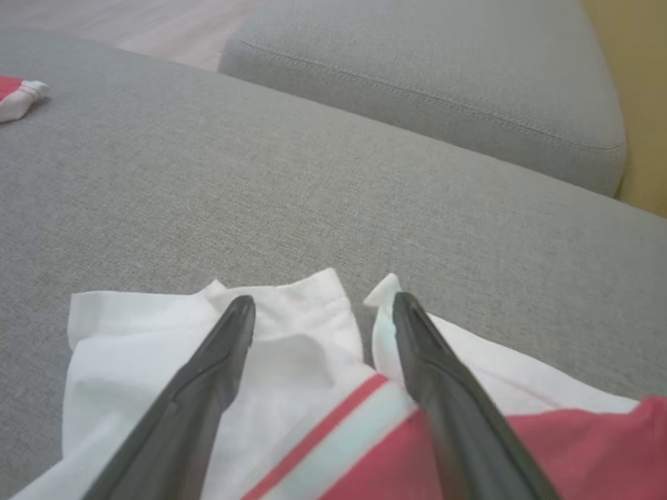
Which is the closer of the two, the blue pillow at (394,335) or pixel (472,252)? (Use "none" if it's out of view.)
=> none
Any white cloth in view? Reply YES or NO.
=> YES.
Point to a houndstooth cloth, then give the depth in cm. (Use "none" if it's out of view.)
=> none
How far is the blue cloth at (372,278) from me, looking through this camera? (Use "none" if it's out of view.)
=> none
